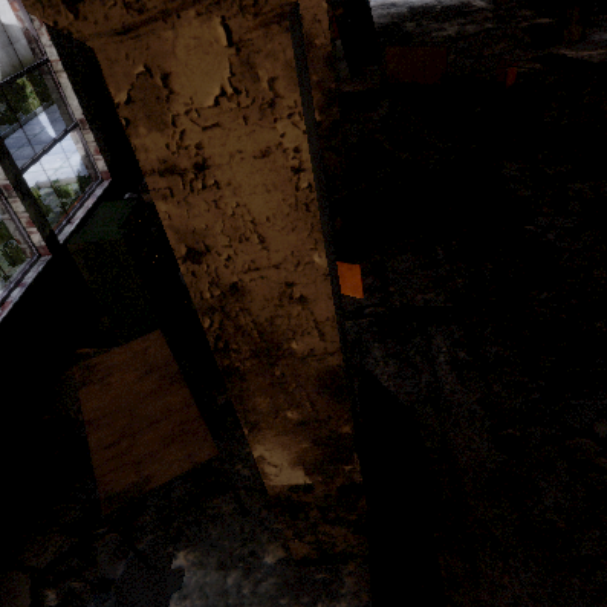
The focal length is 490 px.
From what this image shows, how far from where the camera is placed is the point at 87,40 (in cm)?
136

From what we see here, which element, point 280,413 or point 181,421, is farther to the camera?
point 181,421

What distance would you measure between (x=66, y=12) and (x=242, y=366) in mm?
1381

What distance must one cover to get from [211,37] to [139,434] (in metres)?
2.88

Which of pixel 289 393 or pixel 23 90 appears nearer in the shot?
pixel 289 393

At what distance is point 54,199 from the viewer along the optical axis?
9.80 m

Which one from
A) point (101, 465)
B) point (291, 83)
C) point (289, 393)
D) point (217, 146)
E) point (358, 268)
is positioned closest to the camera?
point (291, 83)

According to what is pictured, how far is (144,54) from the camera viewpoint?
4.53ft

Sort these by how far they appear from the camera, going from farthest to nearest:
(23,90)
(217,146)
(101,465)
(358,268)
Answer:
1. (23,90)
2. (358,268)
3. (101,465)
4. (217,146)

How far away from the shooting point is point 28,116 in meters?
15.1

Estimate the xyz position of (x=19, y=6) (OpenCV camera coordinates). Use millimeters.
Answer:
(-3249, -3388, 5691)

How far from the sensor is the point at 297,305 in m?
1.92

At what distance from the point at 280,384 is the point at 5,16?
981 inches

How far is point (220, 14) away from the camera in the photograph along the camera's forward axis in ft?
4.30

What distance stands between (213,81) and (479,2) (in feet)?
66.5

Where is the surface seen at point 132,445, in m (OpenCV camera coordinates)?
(-1.21, 1.00, 3.45)

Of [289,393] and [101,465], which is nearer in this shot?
[289,393]

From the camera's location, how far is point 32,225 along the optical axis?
5.24m

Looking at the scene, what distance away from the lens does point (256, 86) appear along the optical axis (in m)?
1.42

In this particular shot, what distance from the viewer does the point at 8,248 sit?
7.67 m

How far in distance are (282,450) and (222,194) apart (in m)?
1.44

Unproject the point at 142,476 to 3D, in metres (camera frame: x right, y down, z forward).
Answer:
(-1.06, 1.14, 3.23)

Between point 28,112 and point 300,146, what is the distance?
17.6 metres
